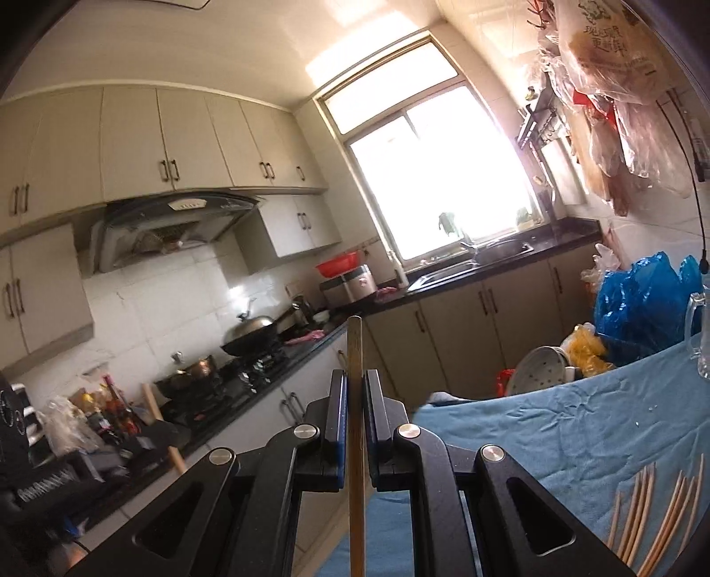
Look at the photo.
**In the actual world, the surface at column 269, row 293 is how far from the surface at column 196, row 430 (millimeters)? Just the number.**
1189

**Find a blue cloth. Give the pixel, then the depth in millimeters.**
column 555, row 435, 287 millimeters

**What's the distance from my viewpoint to the surface at column 375, row 454 (millimeters)? Just the number.**
78

